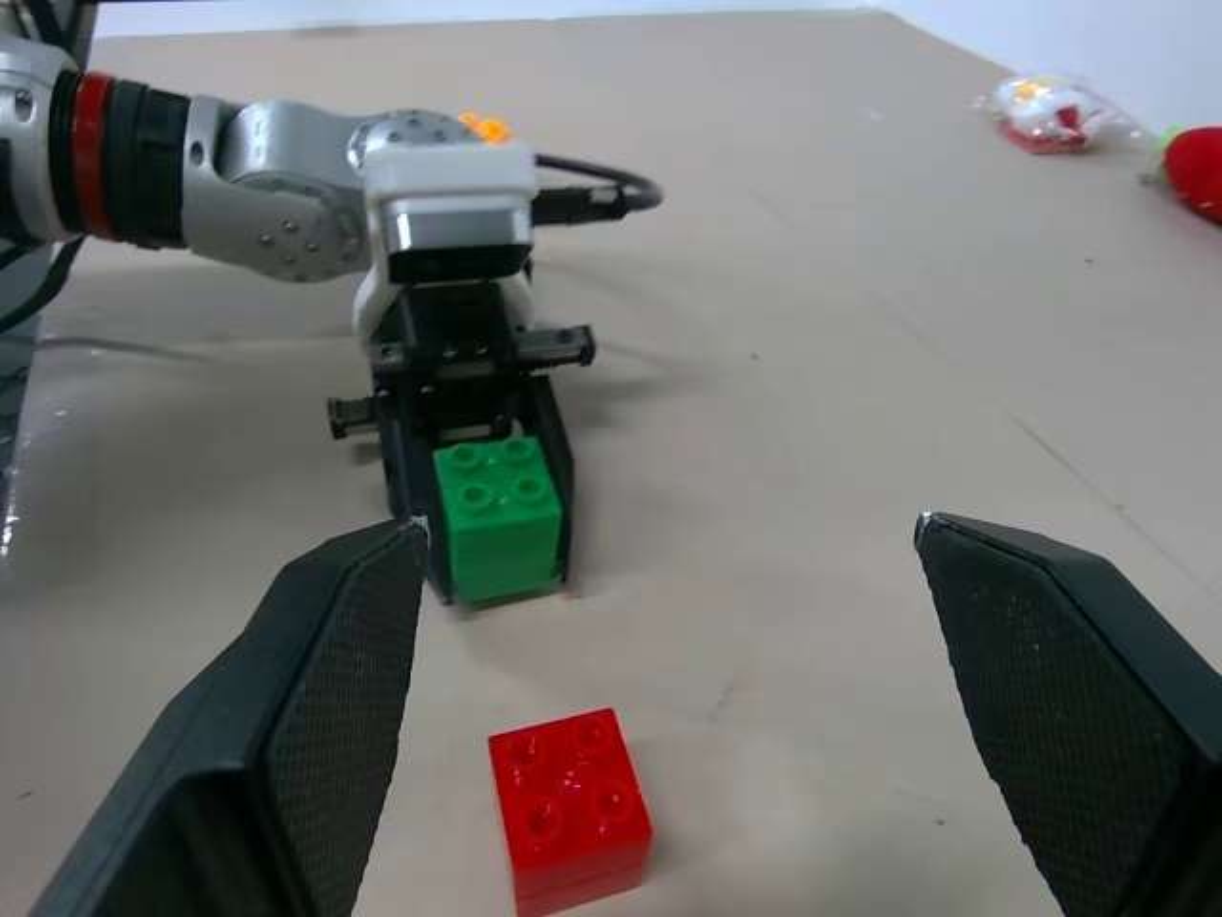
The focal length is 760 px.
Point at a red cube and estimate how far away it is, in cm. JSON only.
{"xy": [568, 807], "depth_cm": 15.9}
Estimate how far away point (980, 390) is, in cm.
33.8
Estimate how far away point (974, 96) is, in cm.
64.8
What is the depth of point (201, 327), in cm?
32.8
